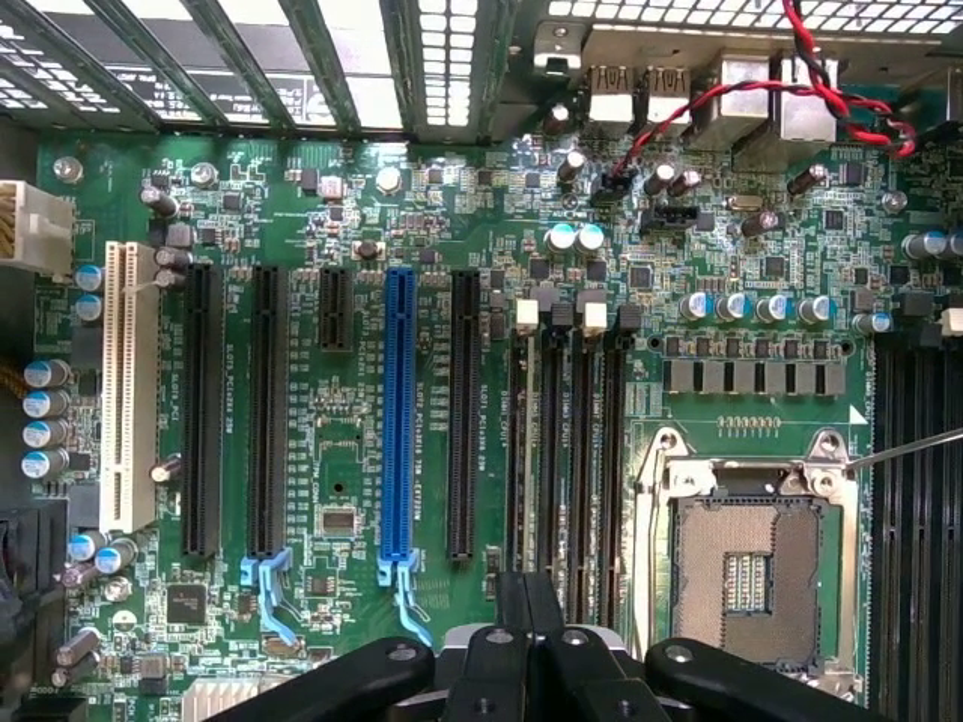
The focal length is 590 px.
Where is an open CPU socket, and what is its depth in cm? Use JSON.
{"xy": [747, 563], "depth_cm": 19.8}
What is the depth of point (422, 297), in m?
0.194
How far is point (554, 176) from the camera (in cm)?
19.7
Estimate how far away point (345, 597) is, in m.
0.193
